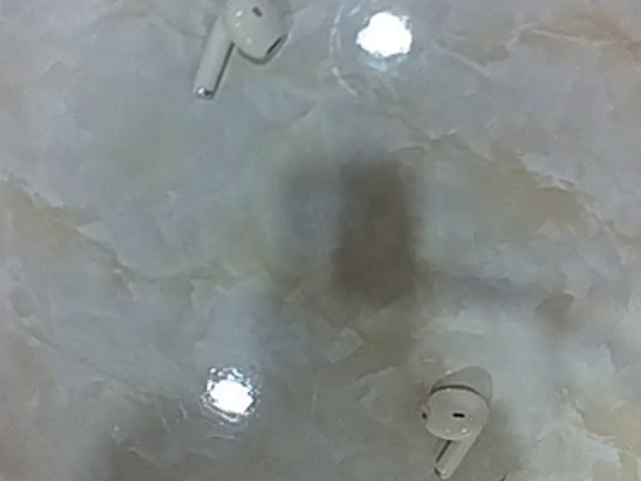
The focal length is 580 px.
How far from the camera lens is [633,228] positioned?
154 mm

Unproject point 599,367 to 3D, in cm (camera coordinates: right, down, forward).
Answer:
(8.5, 3.9, 16.2)

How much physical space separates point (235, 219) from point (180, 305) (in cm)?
3.1

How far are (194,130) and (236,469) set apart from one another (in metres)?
0.106

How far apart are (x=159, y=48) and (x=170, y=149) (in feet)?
0.095

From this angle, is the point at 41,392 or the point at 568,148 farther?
the point at 41,392

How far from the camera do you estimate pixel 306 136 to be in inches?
6.16

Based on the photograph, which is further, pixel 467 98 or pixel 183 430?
pixel 183 430

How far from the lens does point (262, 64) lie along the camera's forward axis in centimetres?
15.4

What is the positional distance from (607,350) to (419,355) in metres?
0.059

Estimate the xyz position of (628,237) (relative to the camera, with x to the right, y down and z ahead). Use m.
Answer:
(0.090, 0.000, 0.154)

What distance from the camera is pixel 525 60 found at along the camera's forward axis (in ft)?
0.484

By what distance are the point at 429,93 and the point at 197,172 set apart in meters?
0.068

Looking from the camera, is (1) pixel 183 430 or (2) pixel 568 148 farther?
(1) pixel 183 430

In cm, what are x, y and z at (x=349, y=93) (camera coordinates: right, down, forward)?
(0.8, -3.9, 15.3)

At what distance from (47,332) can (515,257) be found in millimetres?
147

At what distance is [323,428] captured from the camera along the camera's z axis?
0.173 meters

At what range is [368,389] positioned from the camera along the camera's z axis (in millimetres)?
169

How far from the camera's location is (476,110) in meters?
0.152

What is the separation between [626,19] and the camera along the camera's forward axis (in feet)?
0.467

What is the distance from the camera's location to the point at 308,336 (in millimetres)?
167
